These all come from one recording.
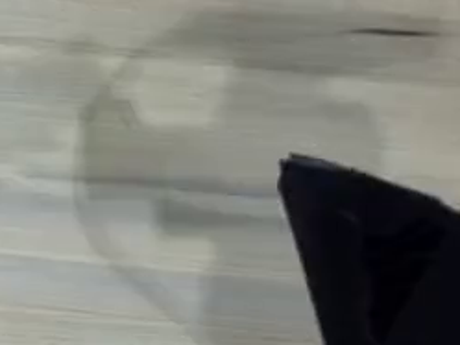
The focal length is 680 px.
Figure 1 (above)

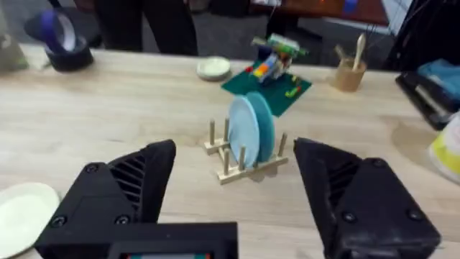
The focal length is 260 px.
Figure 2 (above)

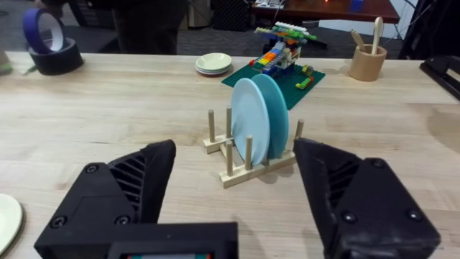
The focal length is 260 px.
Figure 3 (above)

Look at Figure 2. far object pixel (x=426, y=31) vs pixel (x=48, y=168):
pixel (x=426, y=31)
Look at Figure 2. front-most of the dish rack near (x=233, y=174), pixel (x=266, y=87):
the dish rack near (x=233, y=174)
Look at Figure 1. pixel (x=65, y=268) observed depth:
0.47 metres
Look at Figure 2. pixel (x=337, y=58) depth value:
2.53 metres
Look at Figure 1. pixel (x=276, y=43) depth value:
0.46 metres
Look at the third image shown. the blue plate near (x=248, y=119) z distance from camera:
0.35 metres
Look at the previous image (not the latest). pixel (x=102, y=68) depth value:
0.66 metres
